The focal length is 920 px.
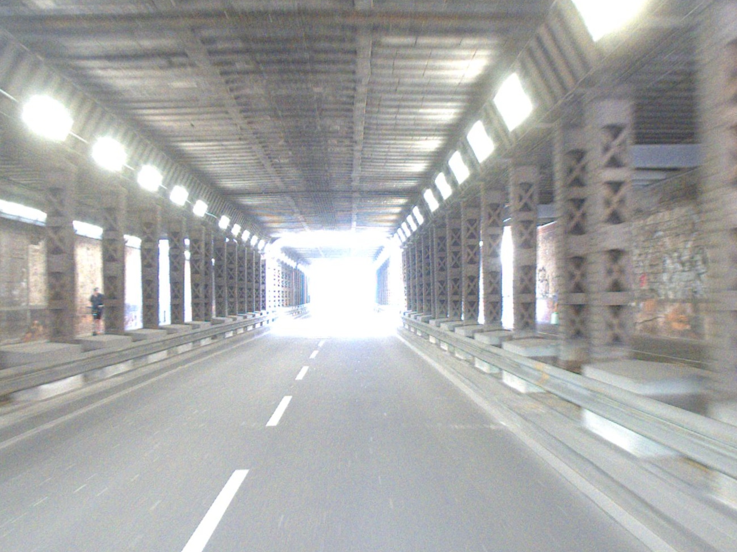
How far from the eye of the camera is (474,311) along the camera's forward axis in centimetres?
2226

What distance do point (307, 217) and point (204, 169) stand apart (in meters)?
15.4

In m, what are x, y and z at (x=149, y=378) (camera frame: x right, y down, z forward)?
(-4.16, 1.85, 17.39)

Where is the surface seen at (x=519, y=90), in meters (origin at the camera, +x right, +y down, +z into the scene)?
(2.16, -2.52, 13.09)

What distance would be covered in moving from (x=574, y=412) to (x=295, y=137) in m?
11.1

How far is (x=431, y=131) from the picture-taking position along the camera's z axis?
62.2 feet

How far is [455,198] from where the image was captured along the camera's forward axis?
23799 millimetres

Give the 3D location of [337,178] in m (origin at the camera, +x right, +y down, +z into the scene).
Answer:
(-0.92, -2.72, 26.92)

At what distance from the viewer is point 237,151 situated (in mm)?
21202

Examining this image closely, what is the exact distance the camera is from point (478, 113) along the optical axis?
56.1 ft

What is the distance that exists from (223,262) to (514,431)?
24609 millimetres

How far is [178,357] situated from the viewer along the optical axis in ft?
72.1

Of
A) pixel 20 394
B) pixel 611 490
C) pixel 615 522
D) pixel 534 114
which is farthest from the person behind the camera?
pixel 534 114

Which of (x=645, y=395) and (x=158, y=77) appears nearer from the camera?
(x=645, y=395)

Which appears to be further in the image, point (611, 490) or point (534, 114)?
point (534, 114)

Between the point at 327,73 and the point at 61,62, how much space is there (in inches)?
154

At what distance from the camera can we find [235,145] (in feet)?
67.2

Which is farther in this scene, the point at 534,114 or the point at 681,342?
the point at 681,342

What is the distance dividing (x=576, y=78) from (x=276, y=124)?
26.6ft

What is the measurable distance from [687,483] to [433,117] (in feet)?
38.8

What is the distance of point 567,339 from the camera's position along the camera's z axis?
11913mm

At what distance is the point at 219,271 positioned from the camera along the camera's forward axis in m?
34.2

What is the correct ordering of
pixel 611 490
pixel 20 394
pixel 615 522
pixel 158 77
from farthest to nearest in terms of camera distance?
1. pixel 158 77
2. pixel 20 394
3. pixel 611 490
4. pixel 615 522
